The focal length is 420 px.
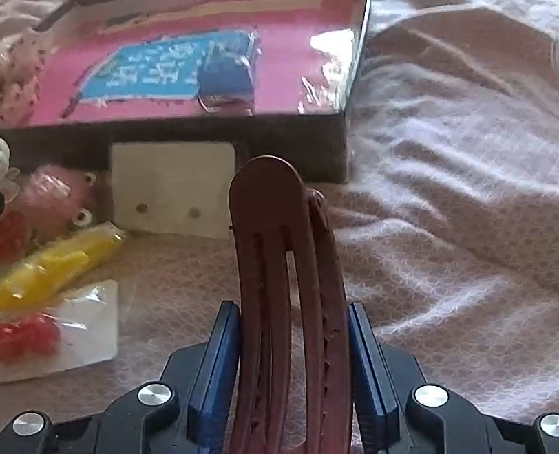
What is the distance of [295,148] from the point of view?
17.6cm

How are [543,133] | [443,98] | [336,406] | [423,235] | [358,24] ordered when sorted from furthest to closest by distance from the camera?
[358,24] → [443,98] → [543,133] → [423,235] → [336,406]

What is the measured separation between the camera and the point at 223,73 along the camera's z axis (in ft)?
0.715

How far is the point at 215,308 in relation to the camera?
0.154 m

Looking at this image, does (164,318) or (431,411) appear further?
(164,318)

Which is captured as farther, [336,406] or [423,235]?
[423,235]

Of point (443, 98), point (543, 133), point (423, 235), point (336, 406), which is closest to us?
point (336, 406)

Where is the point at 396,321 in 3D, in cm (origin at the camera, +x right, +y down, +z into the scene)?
(3.9, 3.2, 13.7)

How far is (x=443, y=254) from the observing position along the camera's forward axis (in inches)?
5.93

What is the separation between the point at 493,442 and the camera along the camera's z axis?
64mm

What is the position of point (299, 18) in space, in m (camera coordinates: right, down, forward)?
(0.014, -0.160, 0.298)

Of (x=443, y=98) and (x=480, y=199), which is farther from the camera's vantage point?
(x=443, y=98)

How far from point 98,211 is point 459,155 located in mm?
171

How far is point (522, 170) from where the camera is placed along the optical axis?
163mm

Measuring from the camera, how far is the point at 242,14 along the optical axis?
31.9cm

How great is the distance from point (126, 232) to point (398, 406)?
0.146 metres

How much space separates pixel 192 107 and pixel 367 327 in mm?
186

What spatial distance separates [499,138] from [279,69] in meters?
0.140

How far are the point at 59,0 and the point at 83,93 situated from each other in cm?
35.2

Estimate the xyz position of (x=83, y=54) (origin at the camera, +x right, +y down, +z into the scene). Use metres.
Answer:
(-0.176, -0.152, 0.327)

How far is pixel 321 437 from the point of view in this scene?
0.295ft

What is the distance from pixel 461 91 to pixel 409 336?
0.148 m

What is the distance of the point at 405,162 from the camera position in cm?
18.5
